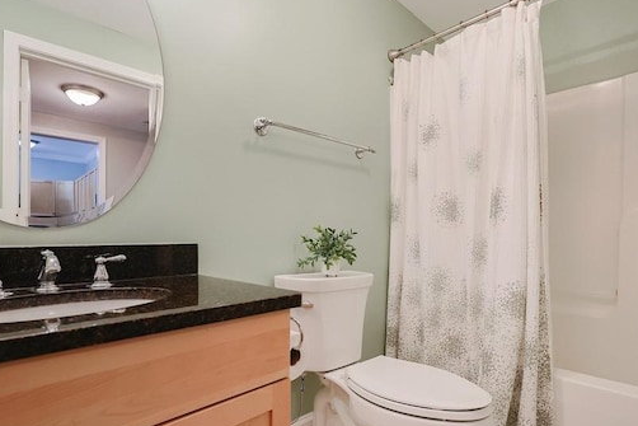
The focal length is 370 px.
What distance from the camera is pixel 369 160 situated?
1.92m

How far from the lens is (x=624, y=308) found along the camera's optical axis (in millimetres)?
1900

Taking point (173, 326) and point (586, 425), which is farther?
point (586, 425)

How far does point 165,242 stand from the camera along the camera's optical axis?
1.10m

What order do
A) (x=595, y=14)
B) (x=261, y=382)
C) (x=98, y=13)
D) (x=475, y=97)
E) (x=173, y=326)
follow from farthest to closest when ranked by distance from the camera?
(x=595, y=14), (x=475, y=97), (x=98, y=13), (x=261, y=382), (x=173, y=326)

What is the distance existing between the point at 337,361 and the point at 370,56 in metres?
1.51

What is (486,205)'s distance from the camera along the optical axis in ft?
5.47

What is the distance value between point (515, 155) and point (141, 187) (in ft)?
4.69

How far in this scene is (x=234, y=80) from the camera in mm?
1322

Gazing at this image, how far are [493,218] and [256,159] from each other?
3.40 ft

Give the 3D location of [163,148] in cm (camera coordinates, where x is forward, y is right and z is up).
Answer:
(112, -48, 20)

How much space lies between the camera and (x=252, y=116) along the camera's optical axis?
1.37 metres

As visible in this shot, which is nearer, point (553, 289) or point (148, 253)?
point (148, 253)

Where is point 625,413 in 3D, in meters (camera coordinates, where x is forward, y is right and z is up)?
(1.34, 1.10, -0.72)

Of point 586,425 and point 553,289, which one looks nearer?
point 586,425

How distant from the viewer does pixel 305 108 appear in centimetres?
160

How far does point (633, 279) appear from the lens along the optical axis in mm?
1878

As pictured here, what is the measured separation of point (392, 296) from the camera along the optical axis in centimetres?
195

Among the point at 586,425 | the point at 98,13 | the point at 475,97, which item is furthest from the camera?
the point at 475,97

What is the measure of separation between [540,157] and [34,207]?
1.77 m

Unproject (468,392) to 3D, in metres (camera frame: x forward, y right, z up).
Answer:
(1.13, 0.46, -0.55)

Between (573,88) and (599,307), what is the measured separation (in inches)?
47.3

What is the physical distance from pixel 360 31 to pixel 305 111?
0.63 meters
